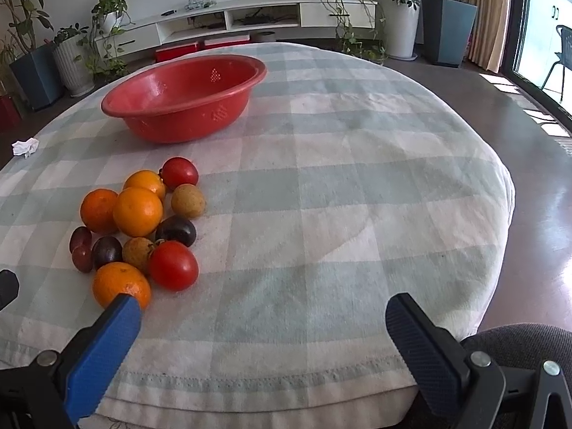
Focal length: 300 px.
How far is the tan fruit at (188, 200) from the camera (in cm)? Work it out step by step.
True size ~ 2.9 cm
Endpoints: (172, 195), (206, 207)
Size in the image = sqrt((206 - 172)**2 + (207 - 195)**2) = 36 px
Distance from the camera = focal length * true size / size in the image = 300 * 2.9 / 36 = 24.2 cm
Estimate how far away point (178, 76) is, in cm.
38.3
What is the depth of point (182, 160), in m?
0.248
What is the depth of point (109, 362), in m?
0.077
